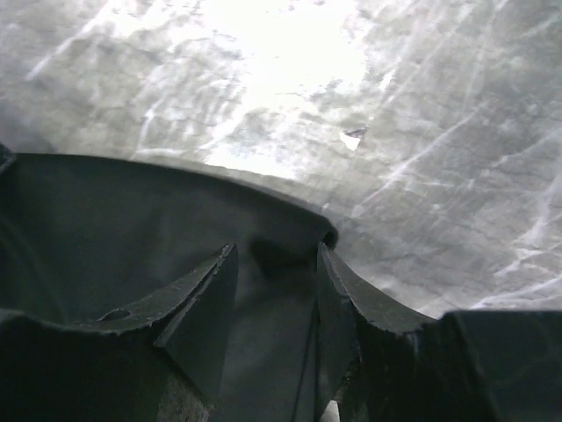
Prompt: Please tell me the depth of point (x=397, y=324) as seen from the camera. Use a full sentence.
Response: Point (x=397, y=324) has a depth from the camera of 2.6 inches.

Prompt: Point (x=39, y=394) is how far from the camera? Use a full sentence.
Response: Along the camera's viewing axis, point (x=39, y=394) is 1.5 inches out.

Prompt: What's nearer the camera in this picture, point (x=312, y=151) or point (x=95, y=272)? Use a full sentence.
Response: For point (x=312, y=151) versus point (x=95, y=272), closer to the camera is point (x=312, y=151).

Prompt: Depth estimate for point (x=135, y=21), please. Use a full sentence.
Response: The depth at point (x=135, y=21) is 7.0 inches.

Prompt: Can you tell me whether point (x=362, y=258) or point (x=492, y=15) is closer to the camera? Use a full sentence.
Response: Between point (x=492, y=15) and point (x=362, y=258), the nearer to the camera turns out to be point (x=492, y=15).

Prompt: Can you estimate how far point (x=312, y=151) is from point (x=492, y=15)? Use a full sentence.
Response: The vector from point (x=492, y=15) to point (x=312, y=151) has a length of 3.6 inches.

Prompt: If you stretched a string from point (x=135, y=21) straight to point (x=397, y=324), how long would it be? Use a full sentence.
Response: The estimated distance from point (x=397, y=324) to point (x=135, y=21) is 7.5 inches.

